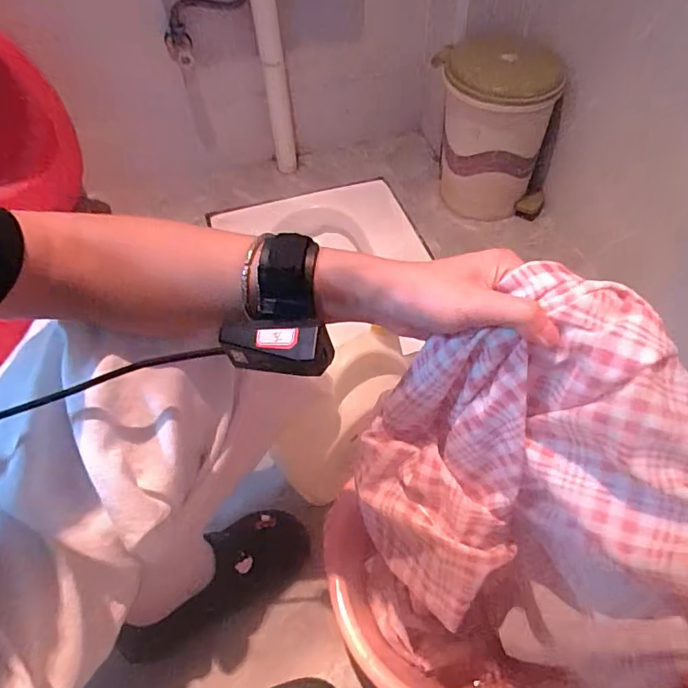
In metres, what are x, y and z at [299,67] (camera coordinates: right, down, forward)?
(-0.094, -0.643, 1.208)

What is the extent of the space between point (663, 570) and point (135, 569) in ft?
1.340

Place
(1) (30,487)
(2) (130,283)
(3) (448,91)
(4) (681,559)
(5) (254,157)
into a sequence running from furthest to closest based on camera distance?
1. (5) (254,157)
2. (3) (448,91)
3. (1) (30,487)
4. (2) (130,283)
5. (4) (681,559)

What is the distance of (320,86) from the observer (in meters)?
1.249

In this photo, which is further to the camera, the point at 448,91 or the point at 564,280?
the point at 448,91

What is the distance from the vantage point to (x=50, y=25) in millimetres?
1107

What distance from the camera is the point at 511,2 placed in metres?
1.008

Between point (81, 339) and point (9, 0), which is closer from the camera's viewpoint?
point (81, 339)

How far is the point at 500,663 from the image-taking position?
0.543m

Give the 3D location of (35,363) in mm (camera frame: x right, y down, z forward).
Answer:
(-221, 17, 384)

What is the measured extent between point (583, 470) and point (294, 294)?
0.226 metres

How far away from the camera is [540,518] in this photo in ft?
1.172

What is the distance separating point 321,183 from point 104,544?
1118mm

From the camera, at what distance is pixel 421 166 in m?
1.235

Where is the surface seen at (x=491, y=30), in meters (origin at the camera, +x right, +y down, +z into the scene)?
(0.323, -0.668, 1.053)

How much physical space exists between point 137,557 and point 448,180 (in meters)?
1.091

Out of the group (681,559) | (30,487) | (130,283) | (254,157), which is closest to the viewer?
(681,559)

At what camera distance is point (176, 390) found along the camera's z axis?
15.21 inches

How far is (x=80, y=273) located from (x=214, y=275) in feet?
0.254

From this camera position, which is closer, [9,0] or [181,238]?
[181,238]

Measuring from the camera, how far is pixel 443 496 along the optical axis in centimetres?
37.0

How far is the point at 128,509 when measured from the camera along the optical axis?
0.378m

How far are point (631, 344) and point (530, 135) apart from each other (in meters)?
0.833
